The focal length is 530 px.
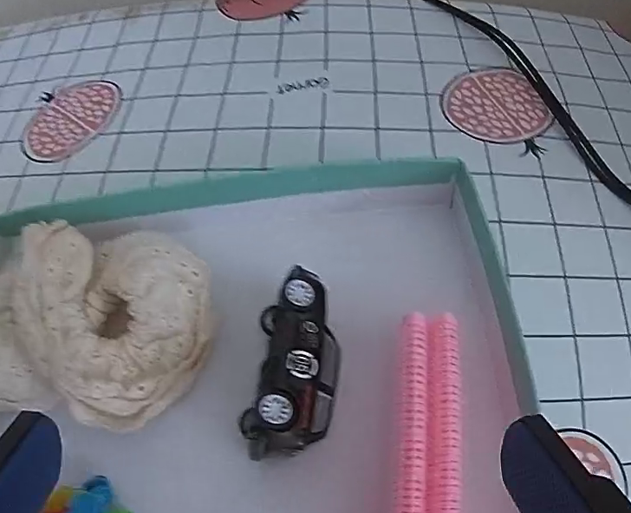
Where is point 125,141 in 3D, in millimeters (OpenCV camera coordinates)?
(-106, -65, 282)

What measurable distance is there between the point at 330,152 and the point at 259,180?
0.056m

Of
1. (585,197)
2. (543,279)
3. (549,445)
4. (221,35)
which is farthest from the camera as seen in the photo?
(221,35)

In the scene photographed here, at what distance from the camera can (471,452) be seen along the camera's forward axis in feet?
0.615

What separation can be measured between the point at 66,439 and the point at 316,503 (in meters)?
0.106

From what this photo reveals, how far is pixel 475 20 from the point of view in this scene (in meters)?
0.311

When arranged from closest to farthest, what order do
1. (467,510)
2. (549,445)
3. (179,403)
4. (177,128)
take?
(549,445) < (467,510) < (179,403) < (177,128)

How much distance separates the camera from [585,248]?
0.769 ft

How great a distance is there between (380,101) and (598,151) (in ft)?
0.416

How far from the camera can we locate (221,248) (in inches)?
9.33

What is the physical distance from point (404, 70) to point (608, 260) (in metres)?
0.158

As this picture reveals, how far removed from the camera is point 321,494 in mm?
183

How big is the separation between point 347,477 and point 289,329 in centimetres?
6.0

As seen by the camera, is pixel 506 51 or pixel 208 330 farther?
pixel 506 51

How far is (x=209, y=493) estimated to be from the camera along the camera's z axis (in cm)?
18.4

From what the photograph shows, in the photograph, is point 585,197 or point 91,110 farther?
point 91,110

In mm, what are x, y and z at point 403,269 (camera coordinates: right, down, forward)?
(38, 6, 229)

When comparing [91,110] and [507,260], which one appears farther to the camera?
[91,110]

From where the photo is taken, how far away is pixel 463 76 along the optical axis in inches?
11.65

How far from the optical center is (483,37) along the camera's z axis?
316 millimetres

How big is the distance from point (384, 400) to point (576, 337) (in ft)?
0.299

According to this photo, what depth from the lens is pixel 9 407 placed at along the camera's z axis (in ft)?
0.604

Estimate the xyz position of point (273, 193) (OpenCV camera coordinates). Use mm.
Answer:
(-18, -28, 233)
